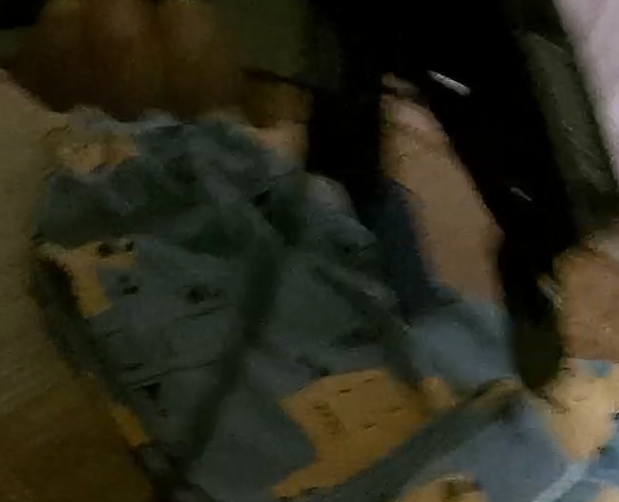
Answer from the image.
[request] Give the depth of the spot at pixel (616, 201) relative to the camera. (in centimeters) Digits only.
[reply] 15.7
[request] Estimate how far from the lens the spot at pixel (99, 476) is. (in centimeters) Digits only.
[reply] 19.7
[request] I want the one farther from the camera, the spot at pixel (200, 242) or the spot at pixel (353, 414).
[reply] spot at pixel (200, 242)
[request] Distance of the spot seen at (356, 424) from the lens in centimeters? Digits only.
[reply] 24.8
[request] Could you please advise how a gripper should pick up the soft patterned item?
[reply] Gently pinch a loose fold and lift it slowly so that it doesn't snag or slip.
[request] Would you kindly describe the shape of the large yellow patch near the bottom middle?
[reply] Blocky, with stepped edges
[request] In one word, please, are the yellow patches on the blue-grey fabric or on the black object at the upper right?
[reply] Fabric
